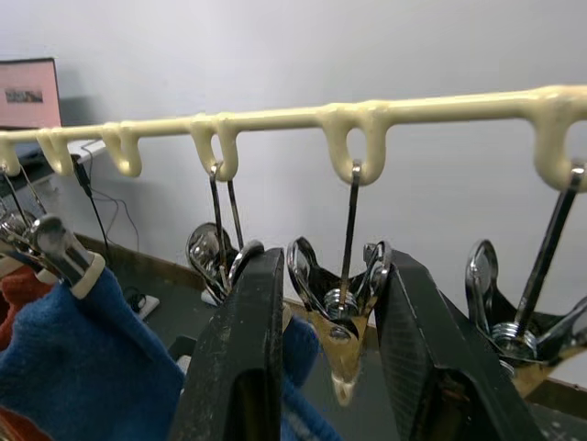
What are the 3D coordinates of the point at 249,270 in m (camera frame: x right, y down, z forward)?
(-0.010, 0.013, 0.084)

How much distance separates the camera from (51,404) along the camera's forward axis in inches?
5.94

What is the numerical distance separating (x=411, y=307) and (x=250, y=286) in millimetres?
34

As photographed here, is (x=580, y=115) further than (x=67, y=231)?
No

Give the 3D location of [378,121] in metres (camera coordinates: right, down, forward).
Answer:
(0.021, -0.023, 0.087)

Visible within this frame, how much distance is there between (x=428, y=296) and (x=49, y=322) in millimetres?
148

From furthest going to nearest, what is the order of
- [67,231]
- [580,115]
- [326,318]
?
[67,231], [326,318], [580,115]

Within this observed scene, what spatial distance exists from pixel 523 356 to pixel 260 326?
65mm

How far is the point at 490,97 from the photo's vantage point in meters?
0.075

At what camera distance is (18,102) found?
100.0 centimetres

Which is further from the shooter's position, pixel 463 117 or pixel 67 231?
pixel 67 231

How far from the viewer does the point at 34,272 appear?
0.155 meters

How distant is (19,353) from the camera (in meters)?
0.143

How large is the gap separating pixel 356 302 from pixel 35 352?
0.138 meters

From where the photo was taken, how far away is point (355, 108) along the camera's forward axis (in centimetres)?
8.9

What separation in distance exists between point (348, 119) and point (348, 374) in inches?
3.08

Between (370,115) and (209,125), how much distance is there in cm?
4.8

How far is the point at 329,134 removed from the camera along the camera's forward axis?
0.096 meters

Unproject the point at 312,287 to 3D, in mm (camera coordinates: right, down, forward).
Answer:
(6, 19, 96)

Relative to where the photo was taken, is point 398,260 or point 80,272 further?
point 80,272

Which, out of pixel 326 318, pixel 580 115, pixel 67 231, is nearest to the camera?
pixel 580 115

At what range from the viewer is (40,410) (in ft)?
0.490

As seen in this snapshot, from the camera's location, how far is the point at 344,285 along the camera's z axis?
0.304ft
